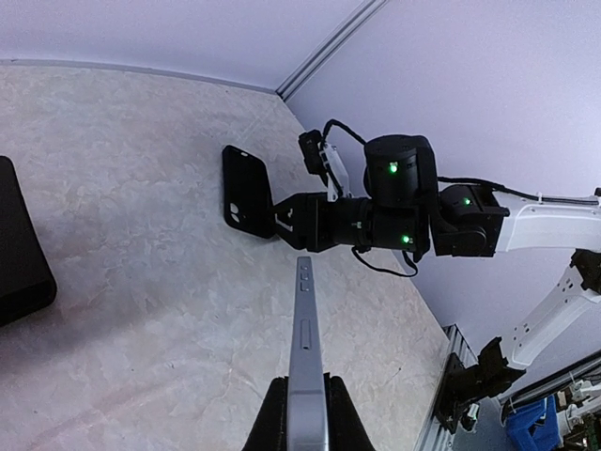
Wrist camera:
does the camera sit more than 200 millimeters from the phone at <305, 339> No
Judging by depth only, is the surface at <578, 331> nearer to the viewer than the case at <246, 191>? No
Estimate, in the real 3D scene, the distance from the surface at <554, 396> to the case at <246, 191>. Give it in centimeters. About 105.0 centimeters apart.
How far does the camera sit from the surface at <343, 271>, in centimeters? 52.4 centimeters, roughly.
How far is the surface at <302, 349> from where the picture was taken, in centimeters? Approximately 8.9 centimeters.
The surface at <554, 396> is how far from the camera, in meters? Somewhere near 0.709 meters.
